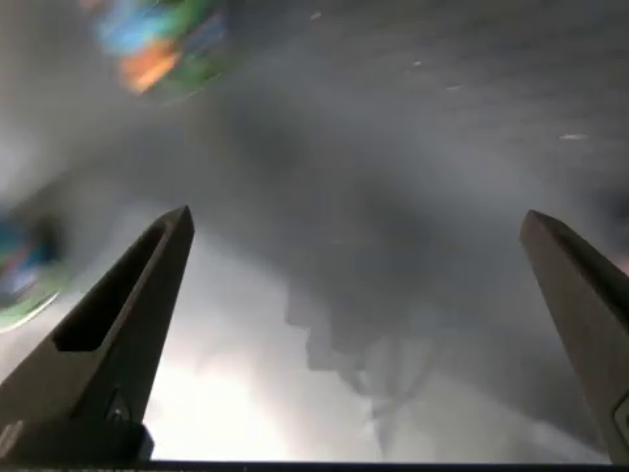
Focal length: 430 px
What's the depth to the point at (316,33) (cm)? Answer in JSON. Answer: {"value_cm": 30.4}
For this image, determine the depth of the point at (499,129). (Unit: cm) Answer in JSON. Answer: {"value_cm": 28.8}
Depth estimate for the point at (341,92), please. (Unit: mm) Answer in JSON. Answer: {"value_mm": 331}
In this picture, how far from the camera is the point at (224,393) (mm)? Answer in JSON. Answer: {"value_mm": 267}
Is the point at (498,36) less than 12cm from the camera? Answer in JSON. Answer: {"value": false}
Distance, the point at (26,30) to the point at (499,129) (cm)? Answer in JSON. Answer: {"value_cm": 39.0}
